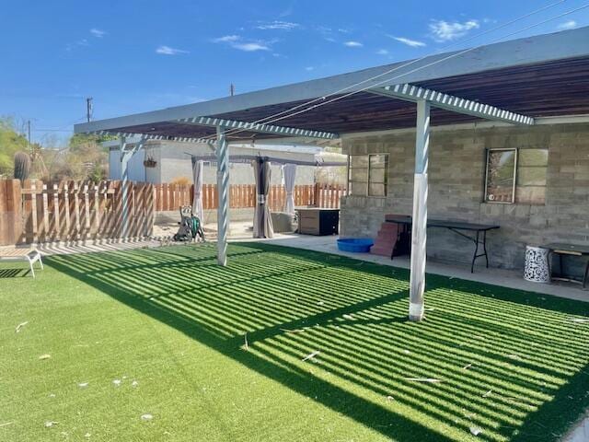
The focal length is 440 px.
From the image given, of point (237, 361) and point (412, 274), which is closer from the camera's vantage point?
point (237, 361)

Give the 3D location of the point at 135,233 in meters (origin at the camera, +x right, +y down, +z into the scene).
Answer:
(-3.87, 0.30, 10.75)

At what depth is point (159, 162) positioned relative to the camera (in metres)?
15.9

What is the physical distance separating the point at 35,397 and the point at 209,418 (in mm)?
1220

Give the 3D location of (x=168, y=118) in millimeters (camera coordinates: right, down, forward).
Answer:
(-2008, -1640, 7047)

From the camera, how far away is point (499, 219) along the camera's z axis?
775 centimetres

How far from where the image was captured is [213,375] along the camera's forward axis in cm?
326

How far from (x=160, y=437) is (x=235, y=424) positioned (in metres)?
0.42

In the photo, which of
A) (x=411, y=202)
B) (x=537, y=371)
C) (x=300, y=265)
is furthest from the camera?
(x=411, y=202)

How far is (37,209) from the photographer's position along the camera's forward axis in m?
9.13

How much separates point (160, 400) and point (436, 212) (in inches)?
272

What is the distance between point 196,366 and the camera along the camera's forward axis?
342 centimetres

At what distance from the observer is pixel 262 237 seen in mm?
11344

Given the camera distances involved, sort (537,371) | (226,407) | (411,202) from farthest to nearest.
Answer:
1. (411,202)
2. (537,371)
3. (226,407)

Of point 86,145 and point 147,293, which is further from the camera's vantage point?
point 86,145

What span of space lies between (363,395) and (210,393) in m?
1.04

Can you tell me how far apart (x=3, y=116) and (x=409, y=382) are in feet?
87.3

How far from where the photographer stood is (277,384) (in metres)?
3.14

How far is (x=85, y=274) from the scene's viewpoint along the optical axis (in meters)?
6.67

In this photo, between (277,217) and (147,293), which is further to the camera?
(277,217)

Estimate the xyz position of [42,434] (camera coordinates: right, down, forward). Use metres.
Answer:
(-1.42, 1.20, 2.49)

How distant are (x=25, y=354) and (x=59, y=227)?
6.62 metres

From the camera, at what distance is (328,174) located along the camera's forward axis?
26297mm
